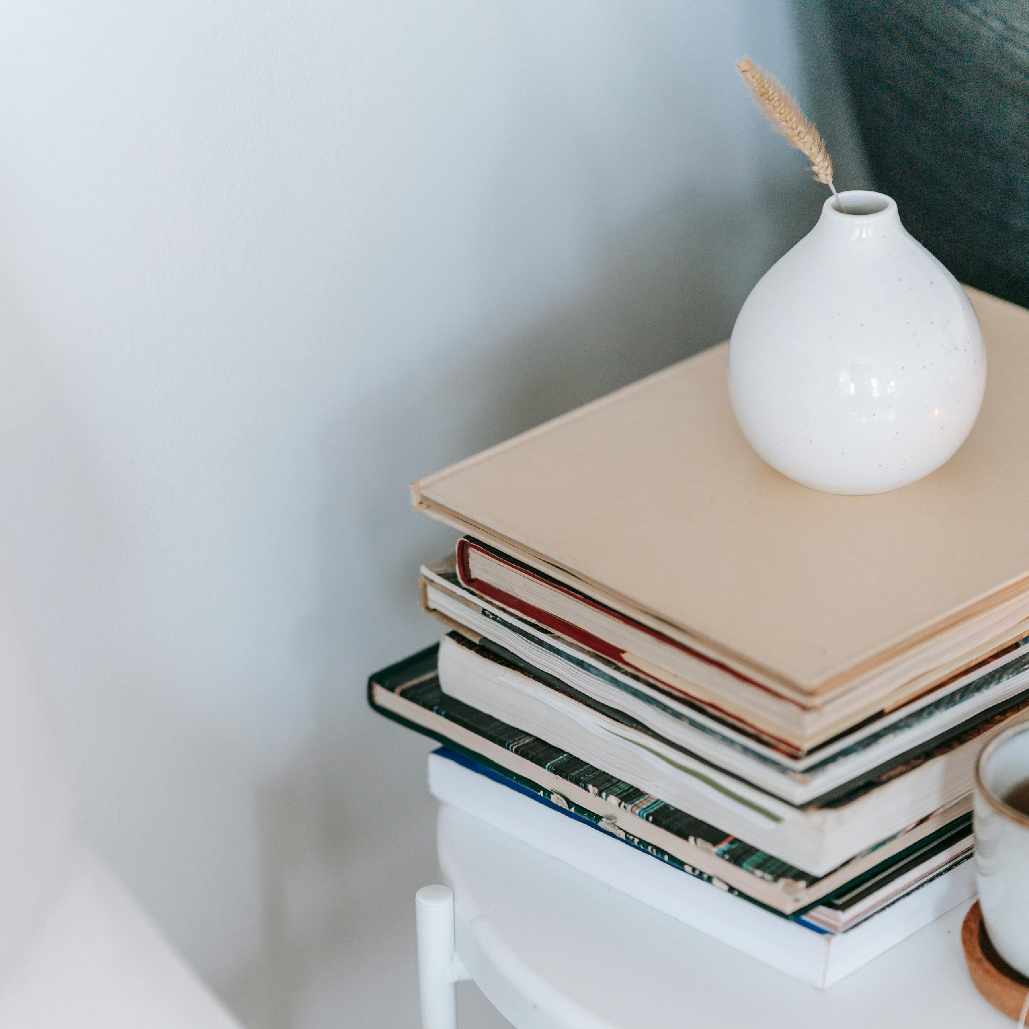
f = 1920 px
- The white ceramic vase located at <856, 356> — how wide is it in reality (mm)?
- 96mm, roughly.
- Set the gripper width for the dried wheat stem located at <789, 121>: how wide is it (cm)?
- Approximately 1.2cm.
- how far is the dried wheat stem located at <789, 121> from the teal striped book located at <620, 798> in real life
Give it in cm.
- 26.4cm
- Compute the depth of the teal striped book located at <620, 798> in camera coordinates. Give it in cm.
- About 73.8cm.
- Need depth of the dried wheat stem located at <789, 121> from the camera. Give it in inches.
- The dried wheat stem located at <789, 121> sits about 28.2in away.
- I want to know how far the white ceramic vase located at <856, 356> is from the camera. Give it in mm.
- It's roughly 713mm from the lens.
